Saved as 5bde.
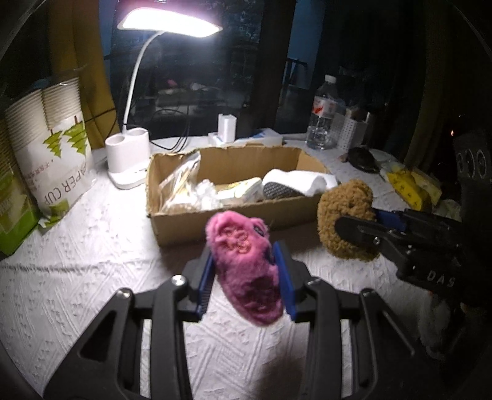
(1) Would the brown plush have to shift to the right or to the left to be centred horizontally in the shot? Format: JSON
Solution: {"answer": "left"}
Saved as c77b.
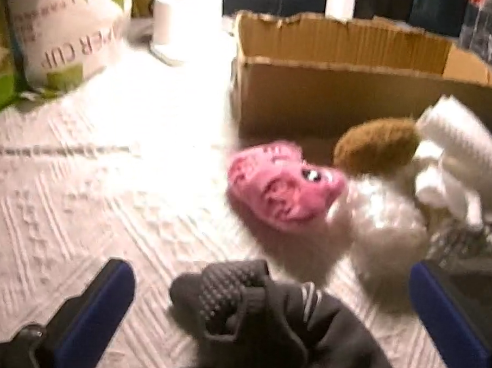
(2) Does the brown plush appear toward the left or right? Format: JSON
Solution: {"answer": "right"}
